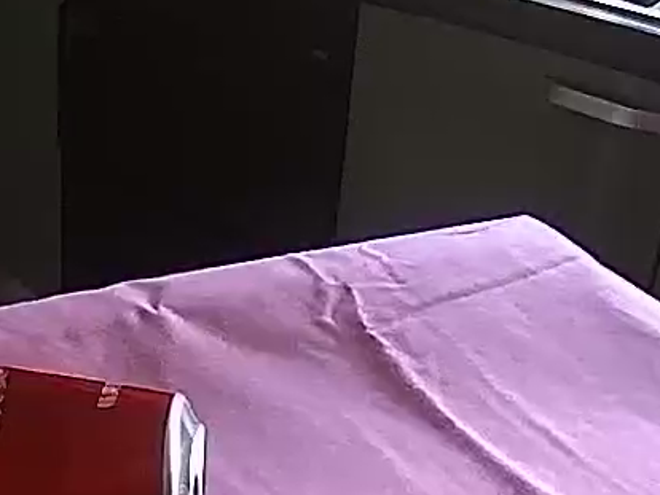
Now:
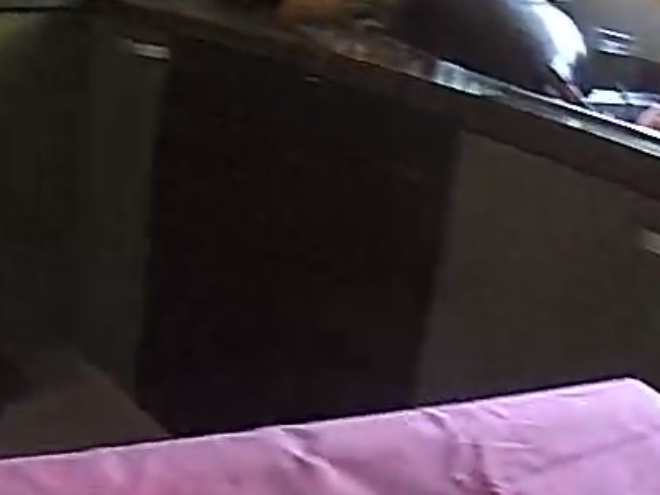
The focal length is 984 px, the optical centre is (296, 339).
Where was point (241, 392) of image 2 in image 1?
hidden
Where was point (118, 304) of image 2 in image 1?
[39, 220]
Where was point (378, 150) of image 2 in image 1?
[279, 32]
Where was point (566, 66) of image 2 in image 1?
out of view
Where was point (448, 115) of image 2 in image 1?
out of view
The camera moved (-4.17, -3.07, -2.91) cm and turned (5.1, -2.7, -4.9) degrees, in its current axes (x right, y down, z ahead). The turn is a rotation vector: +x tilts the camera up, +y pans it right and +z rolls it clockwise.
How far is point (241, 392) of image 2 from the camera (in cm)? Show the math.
In image 1: hidden, so can't triangulate
Estimated depth ≈ 151.9 cm
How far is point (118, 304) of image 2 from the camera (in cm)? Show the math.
In image 1: (39, 220)
Lens distortion: too large to triangulate
Estimated depth ≈ 175.1 cm
